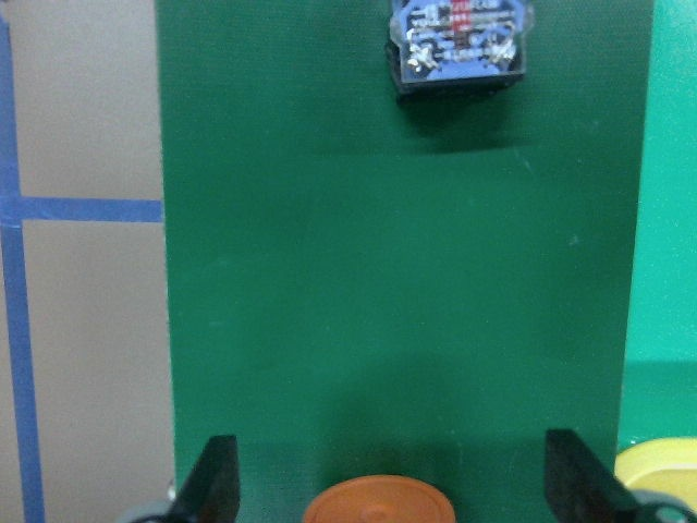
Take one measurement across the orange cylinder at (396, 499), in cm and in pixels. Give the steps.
Actual size ~ 4.4 cm
Opposite edges: (314, 499), (448, 499)
Size in the image = 448 - 314 = 134 px
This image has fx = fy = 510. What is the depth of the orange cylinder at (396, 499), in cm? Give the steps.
Distance from the camera = focal length * actual size / size in the image = 510 * 4.4 / 134 = 16.7 cm
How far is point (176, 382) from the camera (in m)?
0.163
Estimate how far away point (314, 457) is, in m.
0.169
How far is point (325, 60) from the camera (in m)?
0.152
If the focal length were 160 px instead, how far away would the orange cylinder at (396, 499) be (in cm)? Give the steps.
Distance from the camera = focal length * actual size / size in the image = 160 * 4.4 / 134 = 5.3 cm
